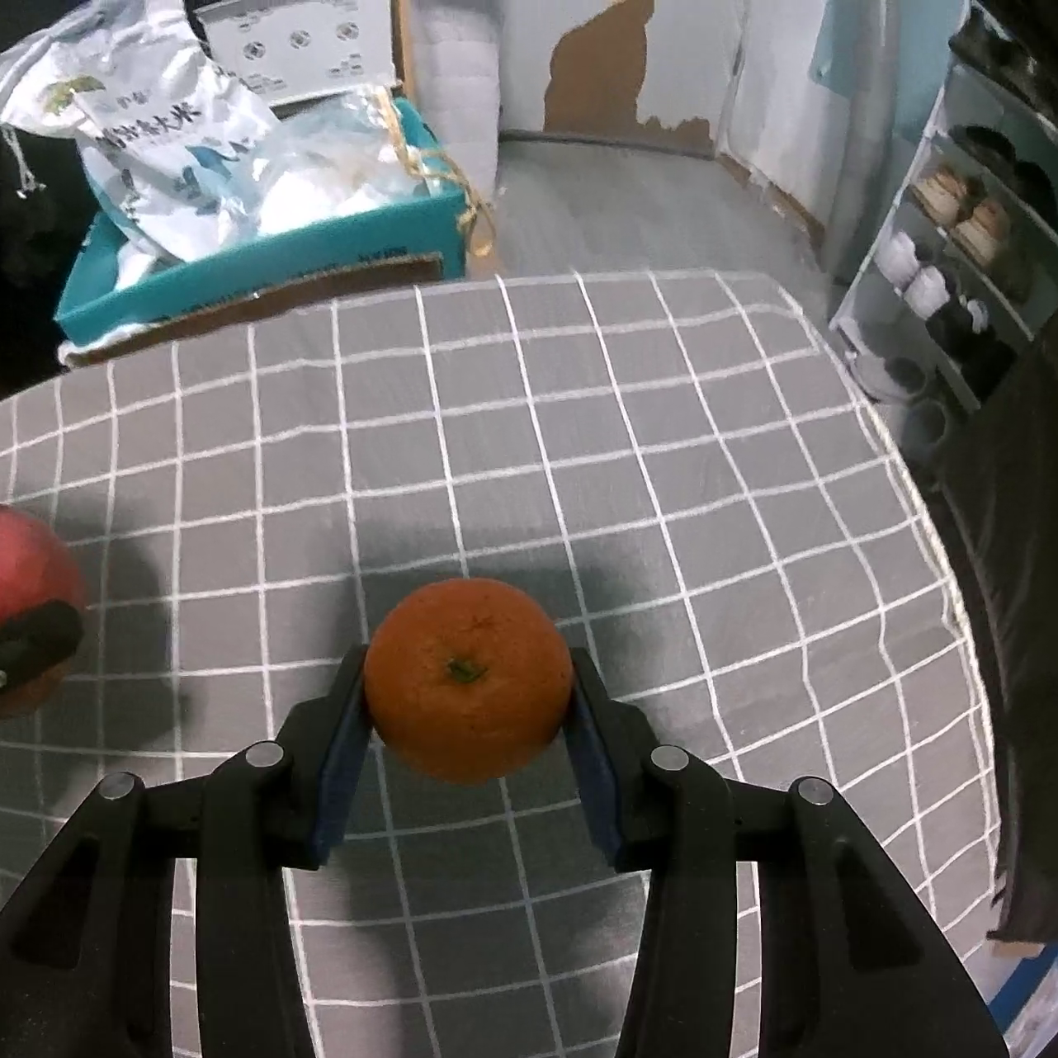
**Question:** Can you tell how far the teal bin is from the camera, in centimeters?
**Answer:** 34 cm

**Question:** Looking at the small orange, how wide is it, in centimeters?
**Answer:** 4 cm

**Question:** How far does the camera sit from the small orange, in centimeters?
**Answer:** 9 cm

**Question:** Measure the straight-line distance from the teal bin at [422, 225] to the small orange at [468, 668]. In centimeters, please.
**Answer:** 36 cm

